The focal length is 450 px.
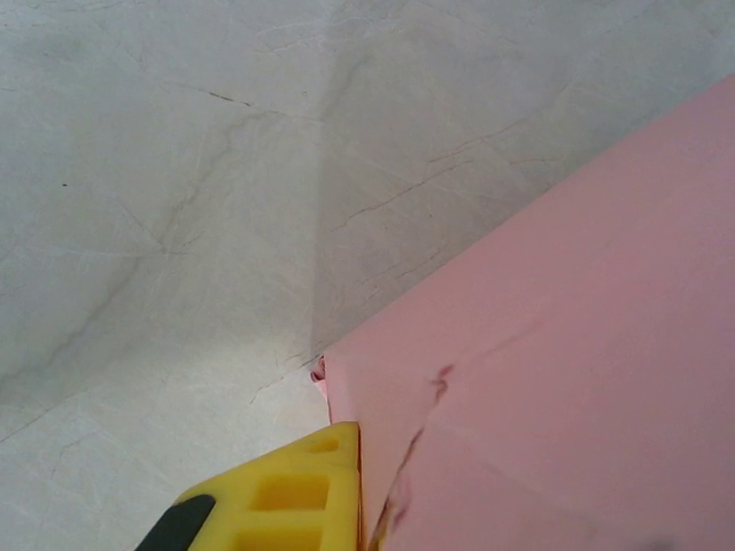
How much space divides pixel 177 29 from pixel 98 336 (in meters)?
0.130

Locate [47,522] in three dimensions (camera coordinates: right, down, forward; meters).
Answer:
(-0.109, 0.085, 0.155)

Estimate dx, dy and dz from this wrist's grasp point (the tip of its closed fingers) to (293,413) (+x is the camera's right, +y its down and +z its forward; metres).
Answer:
(-0.027, 0.018, 0.084)

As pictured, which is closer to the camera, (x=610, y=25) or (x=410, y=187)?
(x=410, y=187)

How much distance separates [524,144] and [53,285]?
209mm

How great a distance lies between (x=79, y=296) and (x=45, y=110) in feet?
0.243

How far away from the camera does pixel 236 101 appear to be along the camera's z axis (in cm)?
18.9

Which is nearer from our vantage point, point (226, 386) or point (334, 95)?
point (226, 386)

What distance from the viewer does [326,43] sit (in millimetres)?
201

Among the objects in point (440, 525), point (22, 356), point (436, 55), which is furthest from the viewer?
point (436, 55)

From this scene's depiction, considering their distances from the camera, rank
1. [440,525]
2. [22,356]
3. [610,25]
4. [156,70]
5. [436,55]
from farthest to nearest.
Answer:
[610,25] → [436,55] → [156,70] → [22,356] → [440,525]

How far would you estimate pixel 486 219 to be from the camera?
20.5 cm

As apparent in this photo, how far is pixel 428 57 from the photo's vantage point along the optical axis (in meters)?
0.210

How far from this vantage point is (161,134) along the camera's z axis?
0.181 meters

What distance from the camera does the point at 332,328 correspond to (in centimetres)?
18.4

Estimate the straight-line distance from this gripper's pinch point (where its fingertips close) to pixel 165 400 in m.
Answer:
0.106

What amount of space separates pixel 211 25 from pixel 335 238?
0.106m

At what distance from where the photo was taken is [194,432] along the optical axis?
0.168 m

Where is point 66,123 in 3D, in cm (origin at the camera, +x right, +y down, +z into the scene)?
(-11.5, -6.0, 17.4)

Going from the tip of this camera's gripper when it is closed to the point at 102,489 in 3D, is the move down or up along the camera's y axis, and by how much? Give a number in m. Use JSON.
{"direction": "down", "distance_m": 0.041}

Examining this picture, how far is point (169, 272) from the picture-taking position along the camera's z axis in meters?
0.174

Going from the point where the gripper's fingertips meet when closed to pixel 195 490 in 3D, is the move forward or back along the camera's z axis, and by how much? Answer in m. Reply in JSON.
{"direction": "back", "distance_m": 0.028}

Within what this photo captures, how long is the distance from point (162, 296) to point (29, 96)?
0.305ft

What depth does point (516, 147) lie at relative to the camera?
8.40 inches

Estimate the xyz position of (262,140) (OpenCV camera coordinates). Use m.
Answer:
(-0.041, -0.057, 0.189)

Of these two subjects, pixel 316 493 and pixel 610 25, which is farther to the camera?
pixel 610 25
